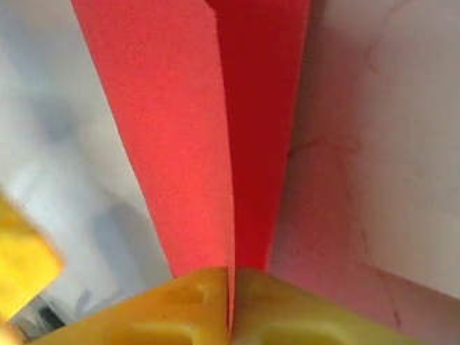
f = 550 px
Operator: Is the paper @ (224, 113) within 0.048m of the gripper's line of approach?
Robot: yep
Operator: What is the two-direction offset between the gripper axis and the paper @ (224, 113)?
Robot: 0.001m left, 0.028m up
